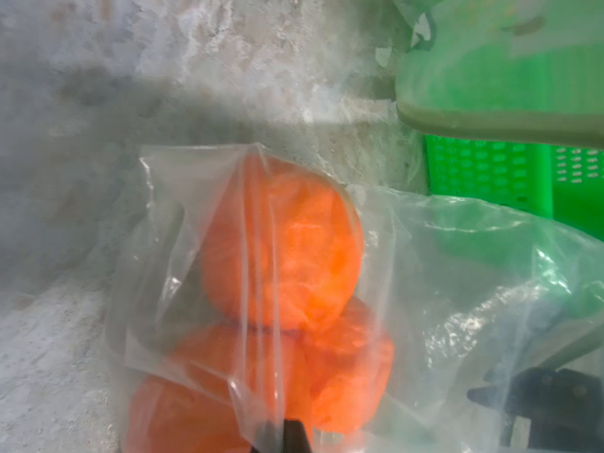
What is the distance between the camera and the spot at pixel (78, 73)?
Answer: 15.0 cm
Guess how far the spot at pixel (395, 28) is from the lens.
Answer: 26.7 cm
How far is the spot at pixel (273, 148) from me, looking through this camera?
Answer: 20.7 cm
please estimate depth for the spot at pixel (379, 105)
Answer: 25.7 cm
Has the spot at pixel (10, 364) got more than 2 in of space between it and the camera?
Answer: yes
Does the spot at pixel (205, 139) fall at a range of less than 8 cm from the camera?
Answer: no
